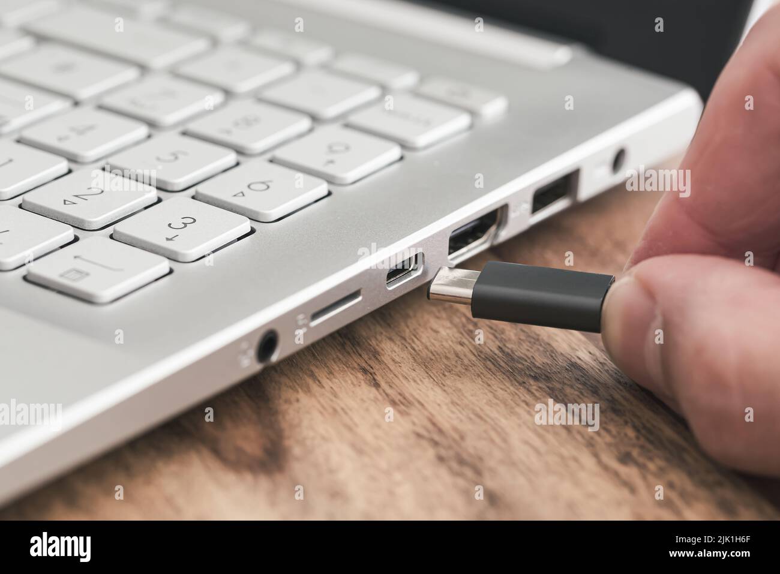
(1) Compute the depth of the metal connector tip in camera coordinates. Tell me briefly.
Solution: The metal connector tip sits about 0.215m away.
(2) The black usb-c connector at (527, 294) to the number key at (181, 228), how far? Tell me briefly.
Solution: Close to 0.052m.
(3) Is it the case that the black usb-c connector is closer to the camera than the white keyboard key at (124, 41)? Answer yes or no.
Solution: yes
